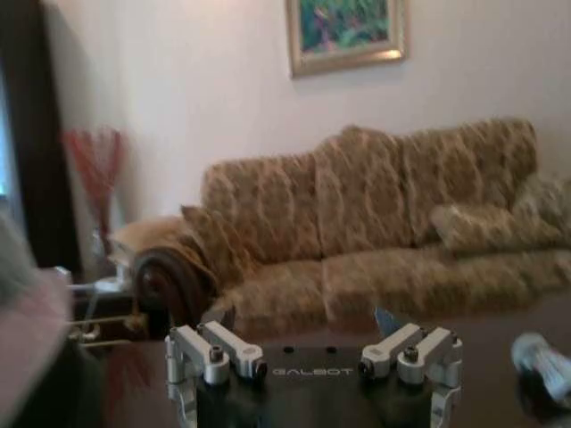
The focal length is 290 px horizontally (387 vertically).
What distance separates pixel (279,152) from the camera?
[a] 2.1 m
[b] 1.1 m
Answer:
[a] 2.1 m
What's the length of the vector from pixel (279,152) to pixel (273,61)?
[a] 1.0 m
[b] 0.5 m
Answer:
[b] 0.5 m
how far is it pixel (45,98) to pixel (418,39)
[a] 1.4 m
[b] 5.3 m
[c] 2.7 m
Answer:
[c] 2.7 m
